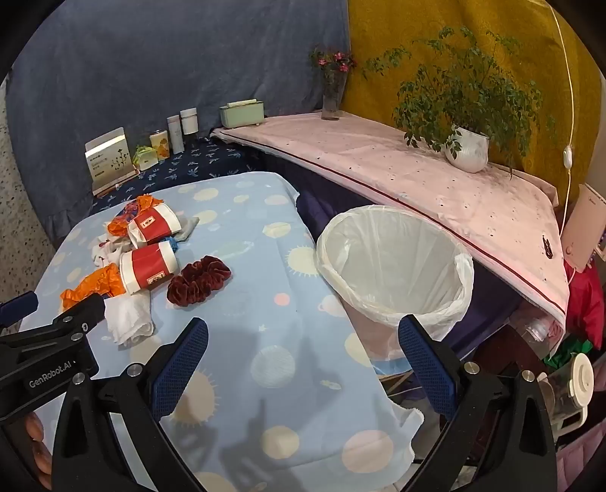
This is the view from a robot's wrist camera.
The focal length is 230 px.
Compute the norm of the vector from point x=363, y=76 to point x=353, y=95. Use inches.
5.8 inches.
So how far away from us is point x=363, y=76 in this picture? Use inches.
36.6 inches.
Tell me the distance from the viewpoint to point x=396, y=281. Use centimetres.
48.6 centimetres.
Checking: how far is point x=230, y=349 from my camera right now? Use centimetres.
23.4 centimetres.
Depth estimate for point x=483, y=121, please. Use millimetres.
512 millimetres.
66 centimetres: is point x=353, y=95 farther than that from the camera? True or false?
True.
